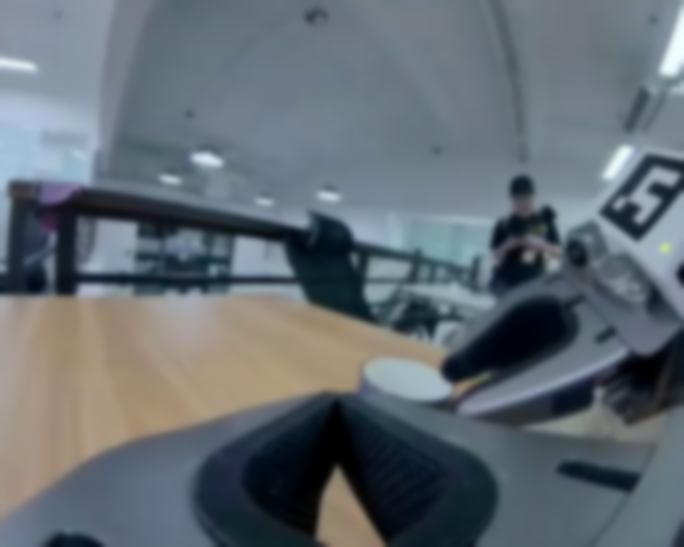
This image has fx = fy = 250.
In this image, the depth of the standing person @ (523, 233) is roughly one hundred sixty-eight centimetres.
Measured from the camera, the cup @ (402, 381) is nineteen centimetres away.
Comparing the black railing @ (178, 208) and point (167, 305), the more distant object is the black railing @ (178, 208).
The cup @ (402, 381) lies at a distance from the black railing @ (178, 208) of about seventy-six centimetres.
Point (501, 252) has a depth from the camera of one hundred seventy-three centimetres.
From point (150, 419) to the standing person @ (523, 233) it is two hundred twenty-two centimetres.
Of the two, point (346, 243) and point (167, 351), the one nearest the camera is point (167, 351).
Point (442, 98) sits two hundred ninety-three centimetres from the camera.
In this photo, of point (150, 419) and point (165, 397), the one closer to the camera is point (150, 419).
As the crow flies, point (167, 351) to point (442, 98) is four hundred two centimetres.
